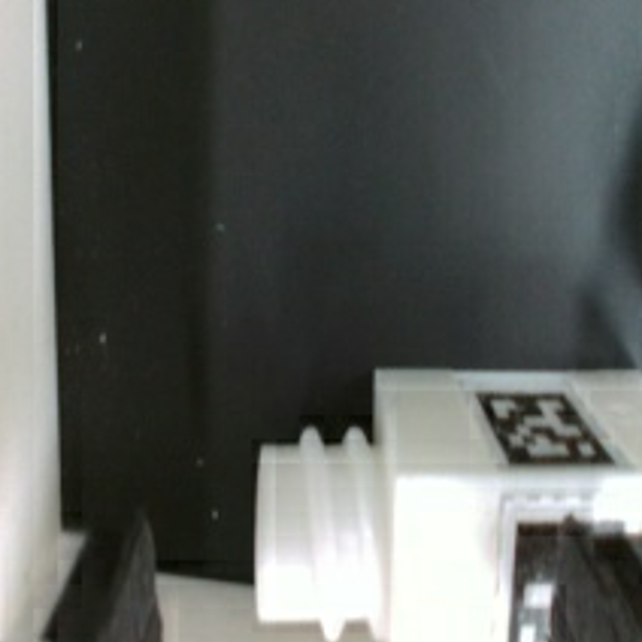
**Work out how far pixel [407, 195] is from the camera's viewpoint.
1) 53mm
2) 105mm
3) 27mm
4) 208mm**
2

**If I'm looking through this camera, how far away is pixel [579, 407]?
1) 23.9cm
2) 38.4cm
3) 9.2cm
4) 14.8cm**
3

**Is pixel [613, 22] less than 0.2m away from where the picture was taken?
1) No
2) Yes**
2

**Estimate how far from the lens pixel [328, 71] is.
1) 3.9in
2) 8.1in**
1

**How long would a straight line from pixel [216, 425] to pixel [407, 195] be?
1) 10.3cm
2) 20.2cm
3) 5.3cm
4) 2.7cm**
3

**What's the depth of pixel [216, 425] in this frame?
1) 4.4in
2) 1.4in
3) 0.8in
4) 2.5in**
1

